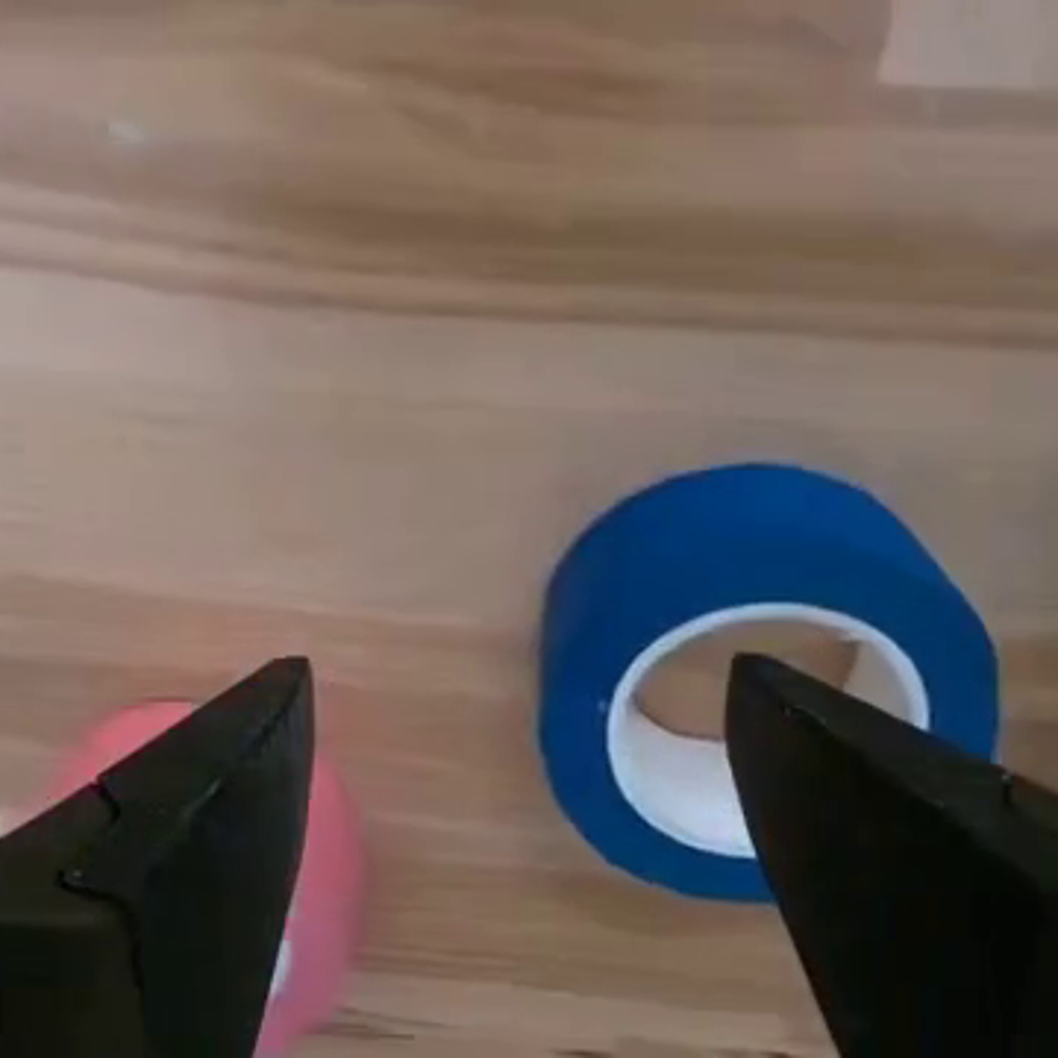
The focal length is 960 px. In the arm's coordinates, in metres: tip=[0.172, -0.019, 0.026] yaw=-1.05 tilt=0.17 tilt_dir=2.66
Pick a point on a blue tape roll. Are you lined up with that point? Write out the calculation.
Blue tape roll: at (756, 542)
Going straight down, the gripper lands at: (554, 529)
Error right in the image: about 0.028 m
Error up in the image: about 0.008 m
Image right, in the arm's axes = (cos(yaw), sin(yaw)) = (cos(-1.05), sin(-1.05)) = (0.498, -0.867)
Image up, in the arm's axes = (-sin(yaw), cos(yaw)) = (0.867, 0.498)
Move = error right * image right + error up * image up = 0.028 * (0.498, -0.867) + 0.008 * (0.867, 0.498) = (0.021, -0.020) m
New position = tip + move = (0.172, -0.019) + (0.021, -0.020) = (0.193, -0.039) m
Length of the move = sqrt(0.021^2 + (-0.020)^2) = 0.029 m
Lined up (within 0.02 m)? 0.029 >= 0.02, so no
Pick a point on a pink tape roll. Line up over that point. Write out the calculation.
Pink tape roll: at (324, 915)
Going straight down, the gripper lands at: (554, 529)
Error right in the image: about -0.036 m
Error up in the image: about -0.074 m
Image right, in the arm's axes = (cos(yaw), sin(yaw)) = (cos(-1.05), sin(-1.05)) = (0.498, -0.867)
Image up, in the arm's axes = (-sin(yaw), cos(yaw)) = (0.867, 0.498)
Move = error right * image right + error up * image up = -0.036 * (0.498, -0.867) + (-0.074) * (0.867, 0.498) = (-0.082, -0.006) m
New position = tip + move = (0.172, -0.019) + (-0.082, -0.006) = (0.090, -0.025) m
Length of the move = sqrt((-0.082)^2 + (-0.006)^2) = 0.082 m
Lined up to begin with (within 0.02 m)? 0.082 >= 0.02, so no
